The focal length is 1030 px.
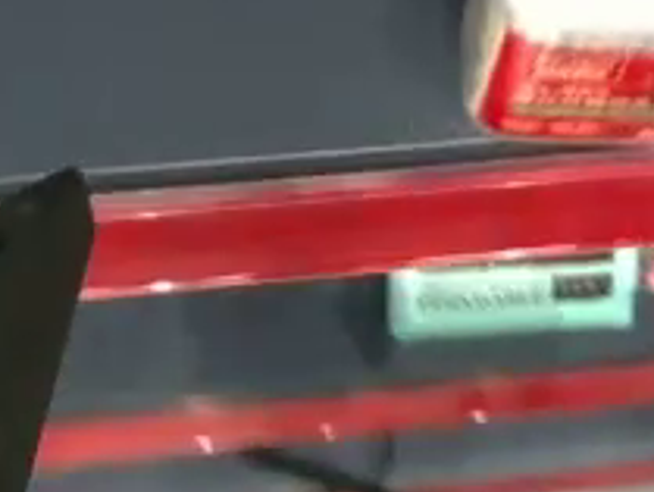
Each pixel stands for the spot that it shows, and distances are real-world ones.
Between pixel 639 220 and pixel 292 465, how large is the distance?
0.786m

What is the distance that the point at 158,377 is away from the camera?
0.704m

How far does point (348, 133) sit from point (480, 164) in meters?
0.044

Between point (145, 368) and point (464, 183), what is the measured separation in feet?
1.390

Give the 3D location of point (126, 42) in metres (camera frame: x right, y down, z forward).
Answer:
(-0.063, -0.065, 0.337)

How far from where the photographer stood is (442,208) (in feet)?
1.103

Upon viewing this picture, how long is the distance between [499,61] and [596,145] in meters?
0.064

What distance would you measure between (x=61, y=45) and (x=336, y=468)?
833 millimetres

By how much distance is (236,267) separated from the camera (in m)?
0.353

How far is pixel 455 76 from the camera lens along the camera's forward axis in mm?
339

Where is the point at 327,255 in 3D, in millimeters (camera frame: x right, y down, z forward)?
(2, 4, 353)

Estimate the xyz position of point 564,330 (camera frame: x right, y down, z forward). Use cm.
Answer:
(17.5, 6.2, 72.9)

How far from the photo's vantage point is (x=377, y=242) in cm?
35.0

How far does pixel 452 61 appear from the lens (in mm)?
342

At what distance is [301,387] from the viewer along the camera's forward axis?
0.709m

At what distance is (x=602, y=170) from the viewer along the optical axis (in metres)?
0.329

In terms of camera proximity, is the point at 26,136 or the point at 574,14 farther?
the point at 26,136

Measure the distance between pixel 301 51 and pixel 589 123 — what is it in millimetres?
97

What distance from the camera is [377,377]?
713 millimetres
